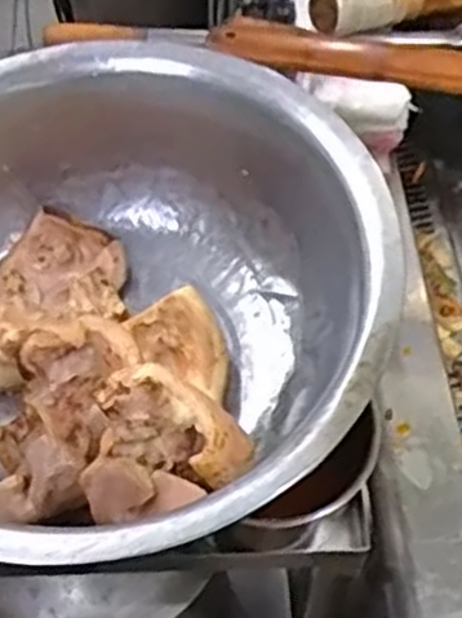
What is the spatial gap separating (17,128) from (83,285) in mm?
128

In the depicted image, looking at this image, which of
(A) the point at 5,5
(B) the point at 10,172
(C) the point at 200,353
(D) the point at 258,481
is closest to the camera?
(D) the point at 258,481

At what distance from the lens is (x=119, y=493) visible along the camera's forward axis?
48.9 cm

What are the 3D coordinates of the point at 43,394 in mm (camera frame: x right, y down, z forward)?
(-127, 58, 585)

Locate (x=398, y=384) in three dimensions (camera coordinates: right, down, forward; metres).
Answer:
(0.139, 0.064, 0.749)

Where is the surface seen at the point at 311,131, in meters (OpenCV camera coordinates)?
(0.050, -0.111, 0.567)

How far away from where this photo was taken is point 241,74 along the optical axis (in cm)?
62.2

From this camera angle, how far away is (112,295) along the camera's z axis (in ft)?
2.08

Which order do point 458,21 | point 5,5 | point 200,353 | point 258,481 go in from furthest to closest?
point 5,5, point 458,21, point 200,353, point 258,481

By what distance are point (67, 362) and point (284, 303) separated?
0.17 m

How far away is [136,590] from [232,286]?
0.34 m

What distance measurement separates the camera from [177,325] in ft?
1.94

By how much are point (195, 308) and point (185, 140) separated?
141 millimetres

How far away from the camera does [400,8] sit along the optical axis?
86.2 cm

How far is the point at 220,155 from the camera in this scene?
67.2 centimetres

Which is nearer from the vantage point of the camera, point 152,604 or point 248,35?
point 248,35

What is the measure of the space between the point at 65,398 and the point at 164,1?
1116mm

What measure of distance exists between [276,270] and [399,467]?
7.59 inches

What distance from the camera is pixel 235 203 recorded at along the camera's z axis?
68.1 centimetres

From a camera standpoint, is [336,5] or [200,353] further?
[336,5]

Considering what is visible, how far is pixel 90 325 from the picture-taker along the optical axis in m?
0.57

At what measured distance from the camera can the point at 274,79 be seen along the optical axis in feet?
2.04

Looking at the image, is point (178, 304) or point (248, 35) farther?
point (248, 35)
